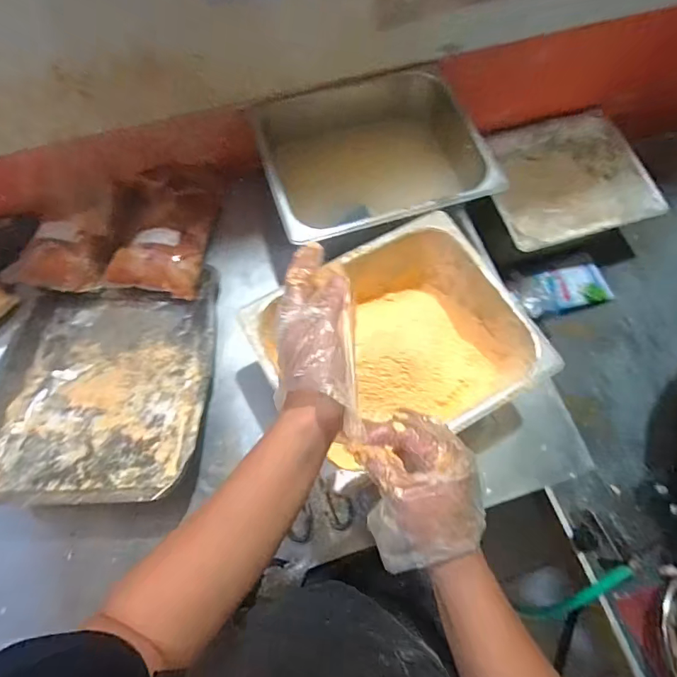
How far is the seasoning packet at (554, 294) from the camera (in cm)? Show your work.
Opposite edges: (515, 298), (608, 284)
True span ≈ 19.2 cm
Span in pixels = √((608 - 515)² + (298 - 284)²) = 94 px
Focal length ≈ 450 px
Depth = focal length × true span / span in pixels = 450 × 19.2 / 94 = 91.9 cm
